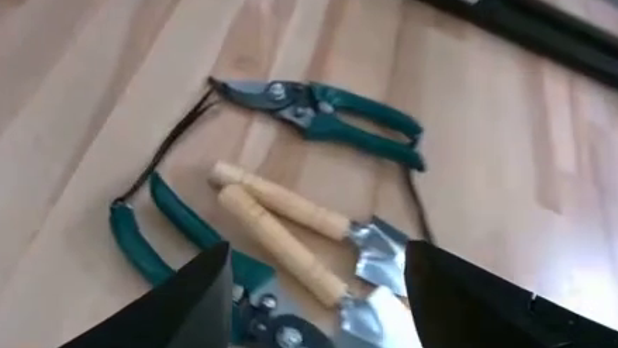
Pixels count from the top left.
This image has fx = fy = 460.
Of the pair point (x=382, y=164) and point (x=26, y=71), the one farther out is point (x=382, y=164).
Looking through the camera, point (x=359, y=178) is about 13.0 in away.
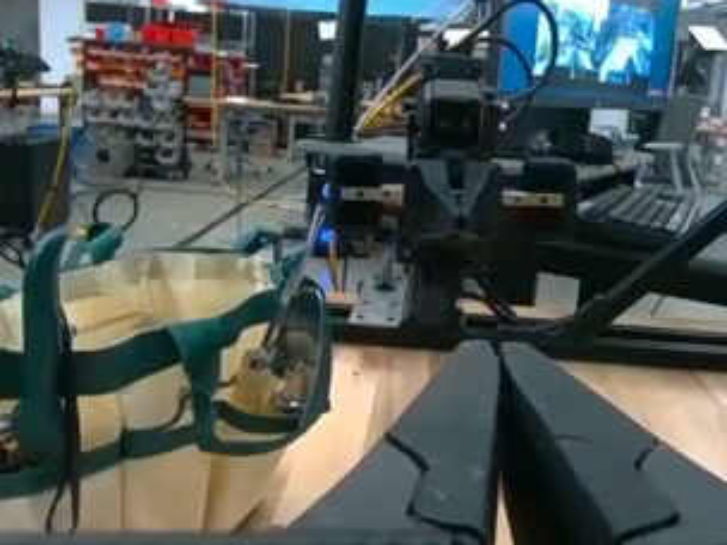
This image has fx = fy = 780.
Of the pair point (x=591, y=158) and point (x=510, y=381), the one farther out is point (x=591, y=158).
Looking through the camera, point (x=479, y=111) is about 21.9 in away.
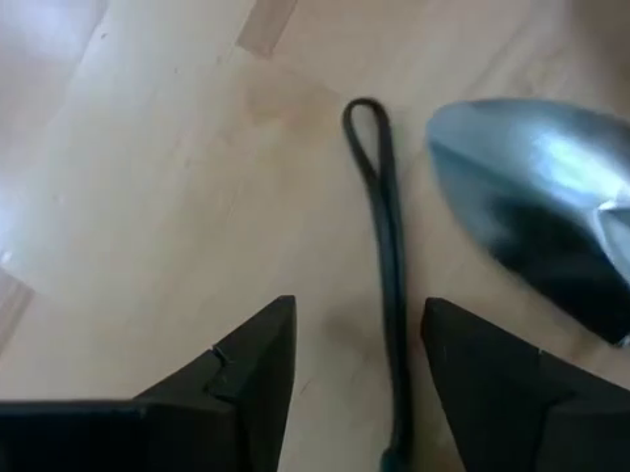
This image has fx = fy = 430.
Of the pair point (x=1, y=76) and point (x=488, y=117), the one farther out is point (x=1, y=76).
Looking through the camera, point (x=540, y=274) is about 3.8 in away.
